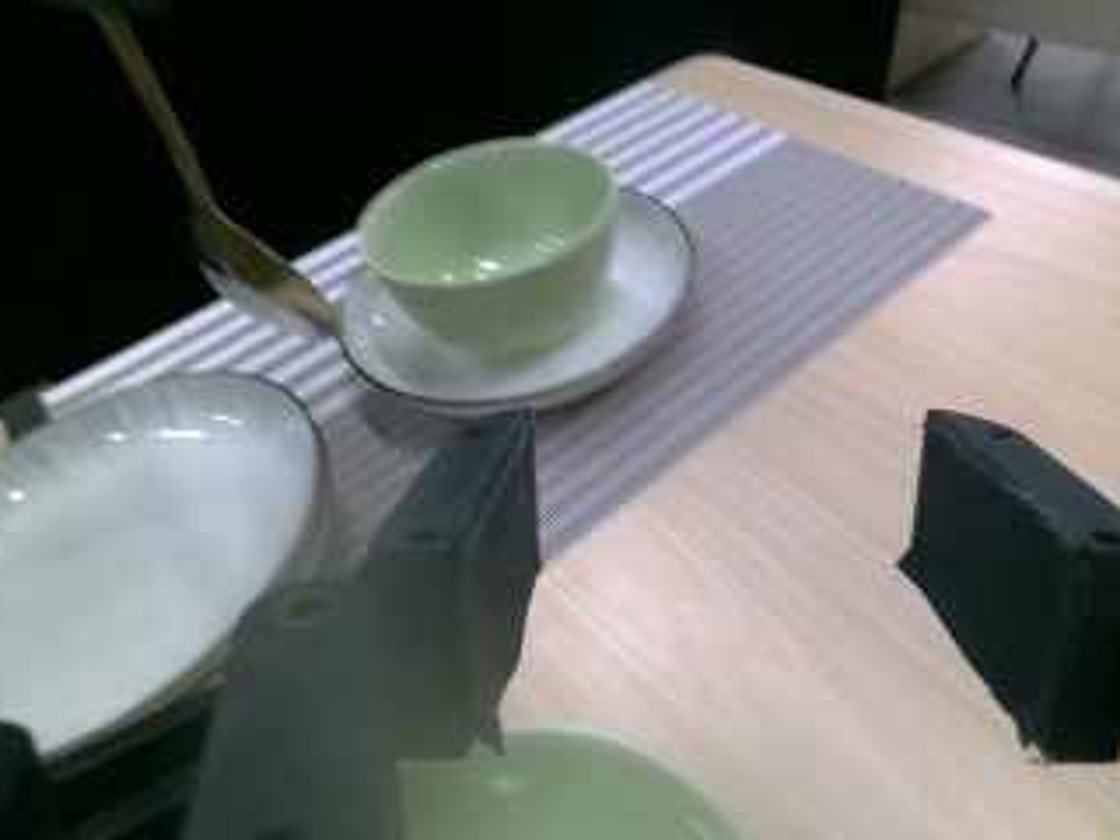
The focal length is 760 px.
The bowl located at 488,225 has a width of 117 millimeters.
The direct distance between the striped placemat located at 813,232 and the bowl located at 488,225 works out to 179 millimeters.
